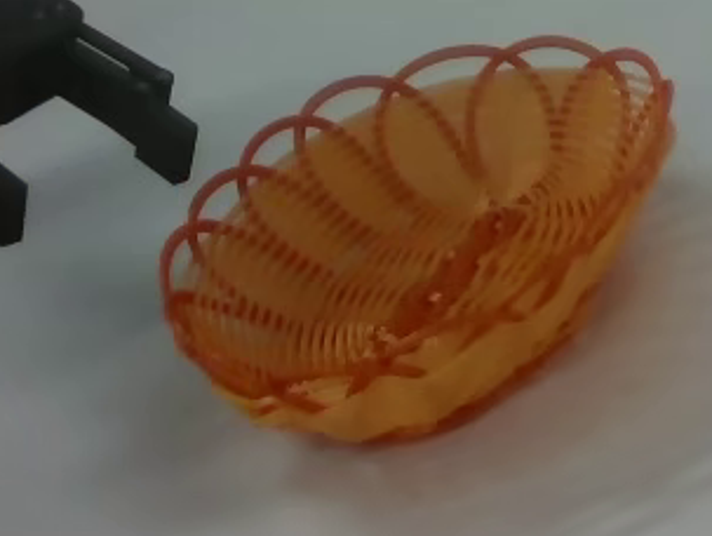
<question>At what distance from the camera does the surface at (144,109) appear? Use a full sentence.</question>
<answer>The distance from the camera to the surface at (144,109) is 0.421 m.</answer>
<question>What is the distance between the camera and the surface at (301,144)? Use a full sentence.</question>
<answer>The range from the camera to the surface at (301,144) is 0.473 m.</answer>
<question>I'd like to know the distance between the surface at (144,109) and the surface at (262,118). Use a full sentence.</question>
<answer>distance from the surface at (144,109) to the surface at (262,118) is roughly 0.187 m</answer>
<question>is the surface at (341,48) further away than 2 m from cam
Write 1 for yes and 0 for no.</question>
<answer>0</answer>
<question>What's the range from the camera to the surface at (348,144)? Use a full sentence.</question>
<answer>The photo places the surface at (348,144) at a depth of 0.477 m.</answer>
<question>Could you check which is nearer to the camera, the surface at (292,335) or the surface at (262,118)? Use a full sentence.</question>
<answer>In the depth comparison of the surface at (292,335) and the surface at (262,118), the closer one is the surface at (292,335).</answer>
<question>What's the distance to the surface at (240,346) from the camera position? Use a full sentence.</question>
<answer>The depth of the surface at (240,346) is 0.420 m.</answer>
